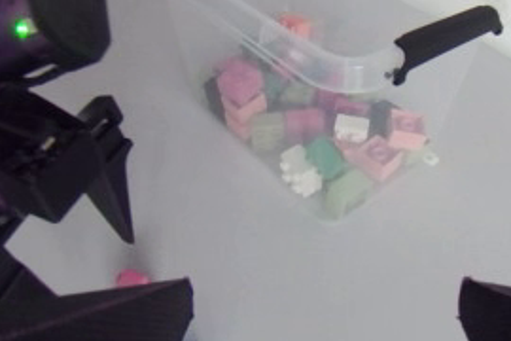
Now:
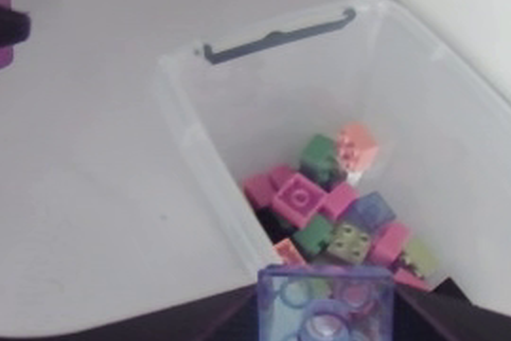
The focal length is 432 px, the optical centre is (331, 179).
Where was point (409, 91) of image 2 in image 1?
out of view
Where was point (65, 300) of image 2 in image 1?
hidden
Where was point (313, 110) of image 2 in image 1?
[257, 5]
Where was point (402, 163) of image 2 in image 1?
[329, 29]
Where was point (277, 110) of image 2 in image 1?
[230, 3]
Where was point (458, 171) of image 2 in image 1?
[364, 8]
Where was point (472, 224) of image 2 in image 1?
[385, 44]
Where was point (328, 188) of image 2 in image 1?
hidden
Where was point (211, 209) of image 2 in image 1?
[190, 97]
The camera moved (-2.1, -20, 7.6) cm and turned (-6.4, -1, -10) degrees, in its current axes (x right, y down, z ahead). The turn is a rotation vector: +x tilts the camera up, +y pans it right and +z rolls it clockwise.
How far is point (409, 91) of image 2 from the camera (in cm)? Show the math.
Match in image 1: out of view, so can't triangulate
Estimated depth ≈ 32.0 cm
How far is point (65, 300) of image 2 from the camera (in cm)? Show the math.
Match in image 1: hidden, so can't triangulate
Estimated depth ≈ 30.9 cm
